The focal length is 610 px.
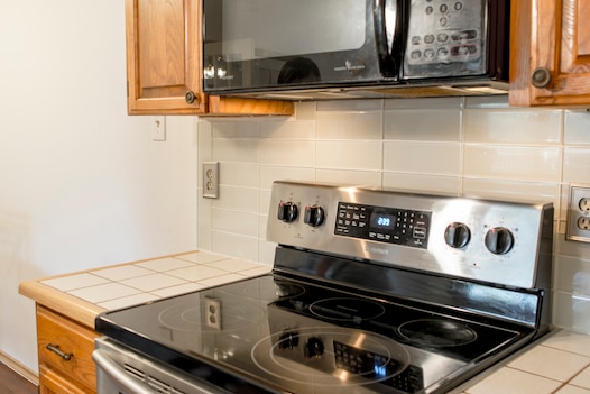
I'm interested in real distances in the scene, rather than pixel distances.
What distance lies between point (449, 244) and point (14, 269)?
100 inches

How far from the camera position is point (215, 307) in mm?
1330

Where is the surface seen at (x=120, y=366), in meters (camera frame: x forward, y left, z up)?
(1.18, 0.34, -0.33)

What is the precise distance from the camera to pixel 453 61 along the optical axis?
100 centimetres

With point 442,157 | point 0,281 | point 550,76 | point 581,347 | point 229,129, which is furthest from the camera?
point 0,281

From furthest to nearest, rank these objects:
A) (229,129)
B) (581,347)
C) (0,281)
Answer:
(0,281) → (229,129) → (581,347)

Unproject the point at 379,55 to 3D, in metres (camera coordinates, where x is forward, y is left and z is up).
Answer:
(1.07, -0.15, 0.25)

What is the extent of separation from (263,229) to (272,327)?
59 cm

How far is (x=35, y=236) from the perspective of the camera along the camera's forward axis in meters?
2.89

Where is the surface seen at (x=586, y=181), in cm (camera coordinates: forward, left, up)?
(116, -55, 3)

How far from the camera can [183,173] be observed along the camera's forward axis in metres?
2.04

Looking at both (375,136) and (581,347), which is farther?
(375,136)

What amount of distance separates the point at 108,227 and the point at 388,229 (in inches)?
56.3

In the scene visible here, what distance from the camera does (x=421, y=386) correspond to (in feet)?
2.95

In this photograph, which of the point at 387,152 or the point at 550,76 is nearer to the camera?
the point at 550,76

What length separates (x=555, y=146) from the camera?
1191mm

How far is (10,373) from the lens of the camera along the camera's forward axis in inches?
121

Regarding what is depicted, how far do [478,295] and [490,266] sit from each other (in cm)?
8

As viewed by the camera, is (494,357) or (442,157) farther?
(442,157)

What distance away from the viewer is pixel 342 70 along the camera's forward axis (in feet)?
3.69

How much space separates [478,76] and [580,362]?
52 cm

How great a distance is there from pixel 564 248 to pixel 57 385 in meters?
1.21

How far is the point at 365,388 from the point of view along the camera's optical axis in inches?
35.1
